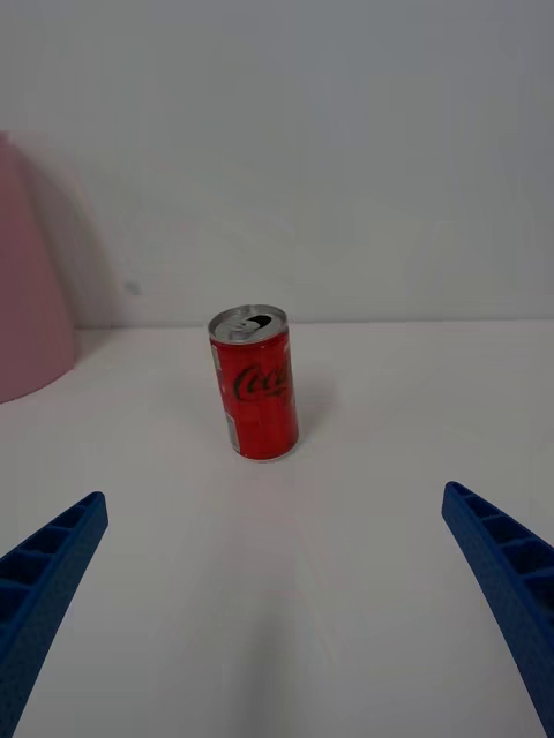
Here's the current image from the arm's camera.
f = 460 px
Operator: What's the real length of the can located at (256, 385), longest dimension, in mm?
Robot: Roughly 113 mm.
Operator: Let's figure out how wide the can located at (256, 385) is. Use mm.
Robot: Roughly 50 mm.
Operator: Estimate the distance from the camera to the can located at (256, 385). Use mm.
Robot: Roughly 295 mm.
